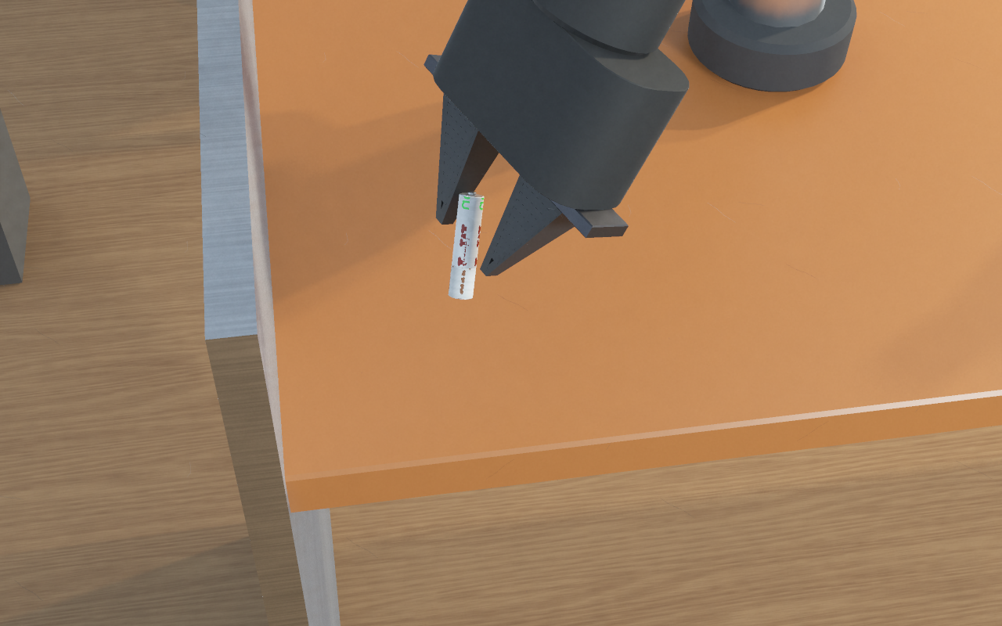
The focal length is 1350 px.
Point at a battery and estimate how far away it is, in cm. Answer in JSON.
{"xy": [466, 246], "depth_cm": 56.4}
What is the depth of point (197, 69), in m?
2.100
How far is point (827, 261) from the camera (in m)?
0.713
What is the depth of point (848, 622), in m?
1.496
